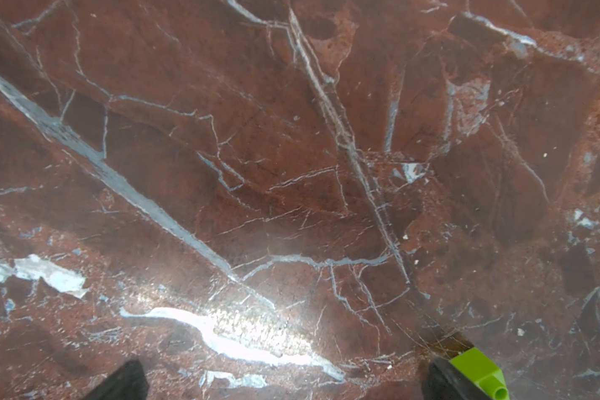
the lime-green plastic brick at (481, 373) forward separation from the jaw tips along the gripper's axis: 4.2 cm
the lime-green plastic brick at (481, 373) offset from gripper (L/R): 10.9 cm right
